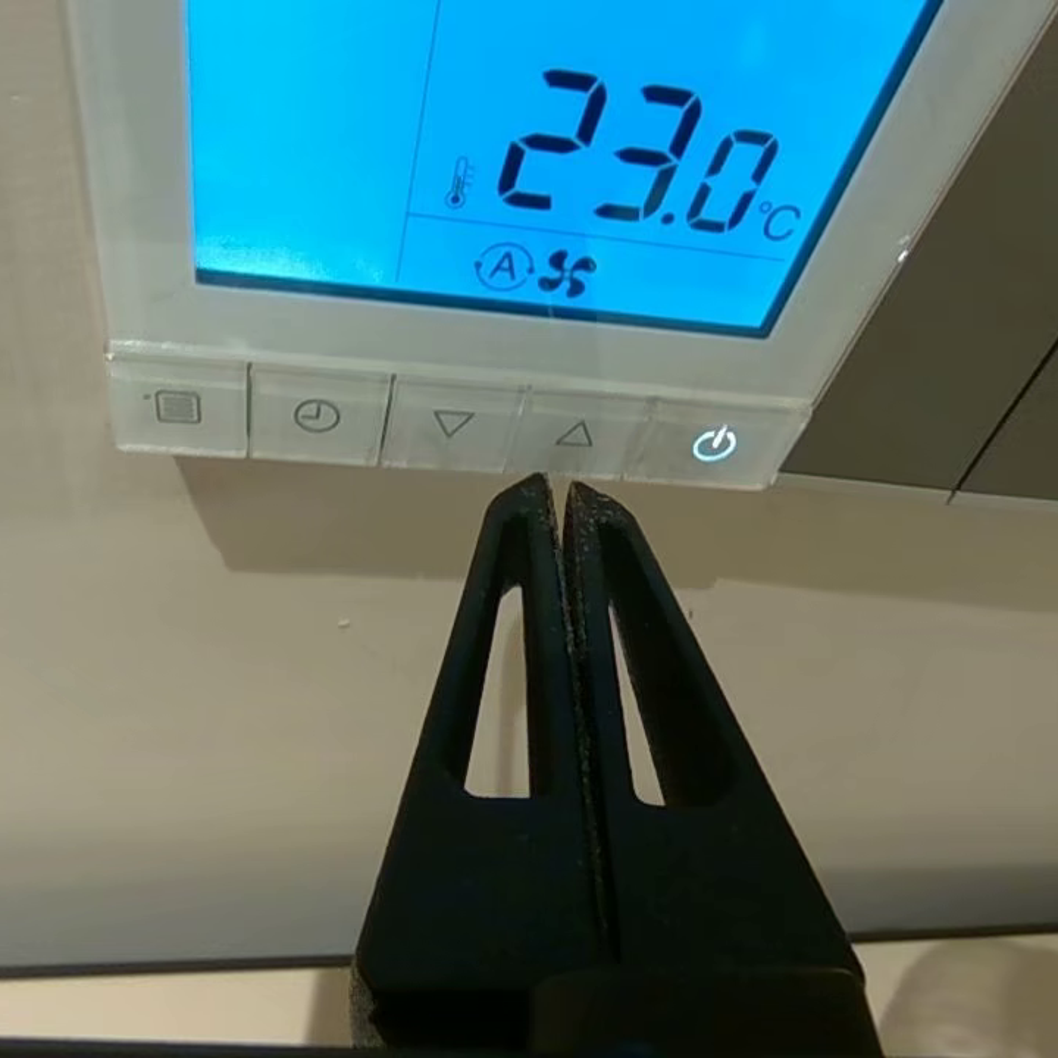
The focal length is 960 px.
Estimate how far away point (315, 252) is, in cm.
9.9
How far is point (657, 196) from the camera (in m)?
0.10
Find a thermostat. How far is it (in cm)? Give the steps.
Location: (157, 315)
Edges: (99, 245), (913, 245)
Size in the image = 913 - 99 = 814 px
Real size ~ 8.6 cm
Distance = focal length * real size / size in the image = 960 * 8.6 / 814 = 10.1 cm
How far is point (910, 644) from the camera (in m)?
0.20
